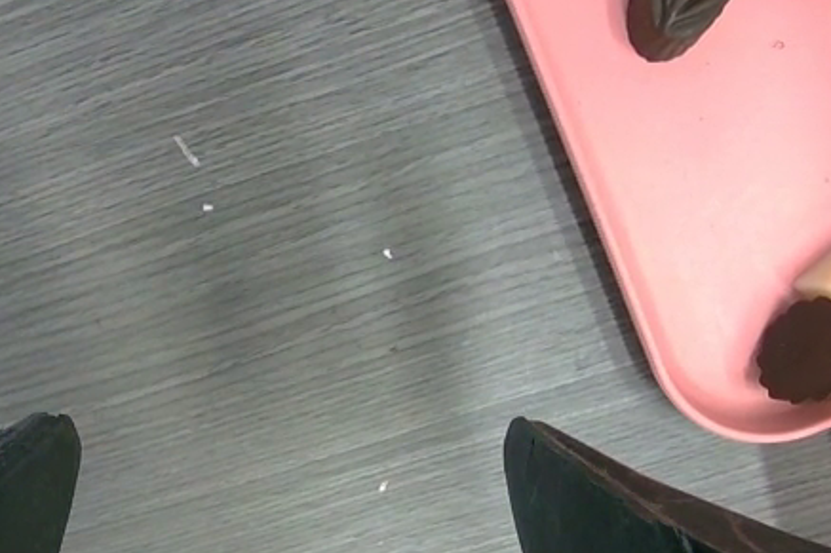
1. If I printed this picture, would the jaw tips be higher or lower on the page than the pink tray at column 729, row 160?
The jaw tips are lower in the picture.
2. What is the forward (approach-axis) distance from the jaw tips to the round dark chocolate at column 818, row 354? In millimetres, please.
Roughly 44mm ahead of the tips.
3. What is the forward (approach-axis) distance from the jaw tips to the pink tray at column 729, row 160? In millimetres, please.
Roughly 92mm ahead of the tips.
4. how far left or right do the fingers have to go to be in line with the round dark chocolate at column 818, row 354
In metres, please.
Around 0.144m to the right.
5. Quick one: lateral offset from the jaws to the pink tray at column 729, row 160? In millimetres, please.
I'd say 125mm to the right.
